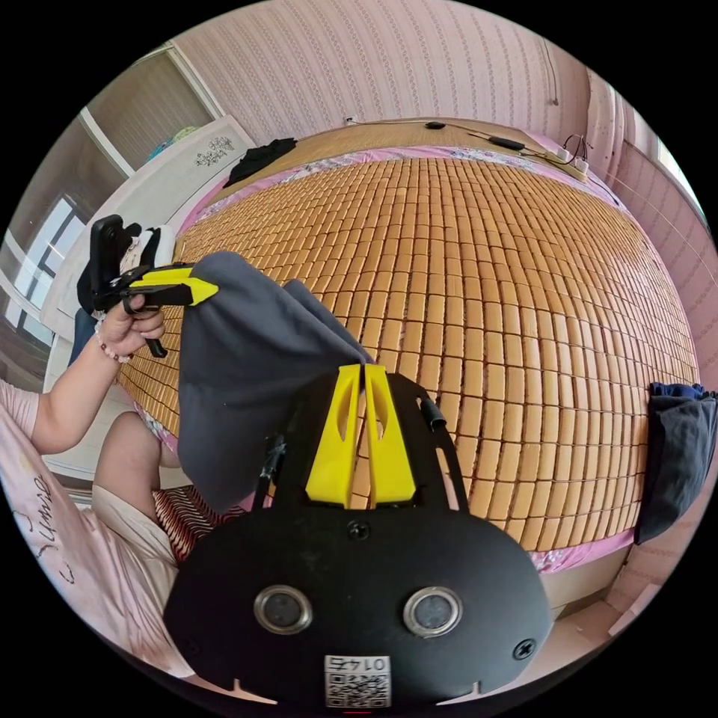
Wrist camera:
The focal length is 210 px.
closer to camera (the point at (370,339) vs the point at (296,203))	The point at (370,339).
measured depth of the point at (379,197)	360 millimetres.
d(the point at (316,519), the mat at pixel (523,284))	329 millimetres.
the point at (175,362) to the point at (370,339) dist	425 millimetres.
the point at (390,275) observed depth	272 millimetres.
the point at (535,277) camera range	220 millimetres.
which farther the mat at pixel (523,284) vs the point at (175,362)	The point at (175,362).
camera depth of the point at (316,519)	46 millimetres.
